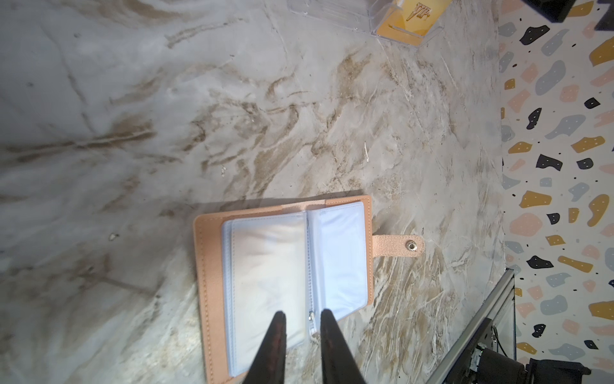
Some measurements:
Estimate depth: the card holder at column 209, row 266.
A: 87 millimeters
B: 194 millimeters
C: 130 millimeters
Answer: C
Estimate depth: pixel column 192, row 232.
A: 79 millimeters
B: 131 millimeters
Answer: B
Estimate depth: pixel column 281, row 78.
A: 95 millimeters
B: 163 millimeters
C: 485 millimeters
D: 281 millimeters
Answer: B
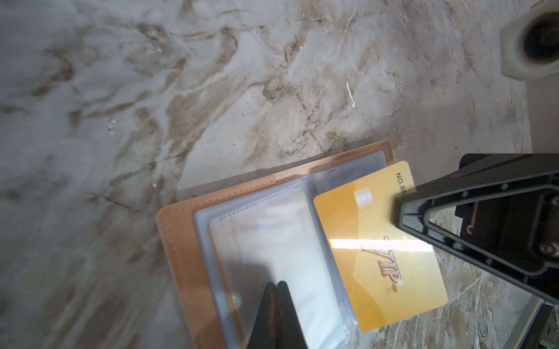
Estimate depth: pixel column 340, row 333.
A: 60 millimeters
B: 124 millimeters
C: 14 millimeters
D: 29 millimeters
Answer: B
Estimate depth: the gold card at column 372, row 251.
A: 1096 millimeters
B: 239 millimeters
C: 112 millimeters
D: 512 millimeters
Answer: C
Estimate depth: the open holder at column 178, row 241.
A: 88 millimeters
B: 126 millimeters
Answer: A
